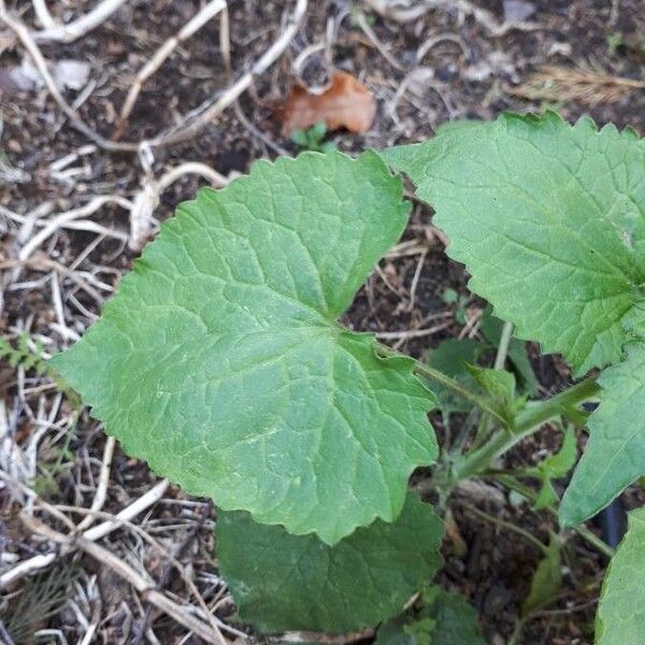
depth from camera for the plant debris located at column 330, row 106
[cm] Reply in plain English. From the viewpoint of this photo, the plant debris located at column 330, row 106 is 55.0 centimetres away.
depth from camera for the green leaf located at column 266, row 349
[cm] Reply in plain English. From the viewpoint of this photo, the green leaf located at column 266, row 349 is 38.1 centimetres away.
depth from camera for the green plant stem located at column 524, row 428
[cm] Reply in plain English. From the viewpoint of this photo, the green plant stem located at column 524, row 428 is 40.9 centimetres away.
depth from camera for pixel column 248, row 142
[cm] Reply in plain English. From the viewpoint of this photo, pixel column 248, row 142 is 54.4 centimetres away.
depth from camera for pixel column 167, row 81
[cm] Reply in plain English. From the viewpoint of this photo, pixel column 167, row 81 is 54.9 centimetres away.
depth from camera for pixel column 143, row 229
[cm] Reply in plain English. From the viewpoint of this photo, pixel column 143, row 229 is 51.7 centimetres away.
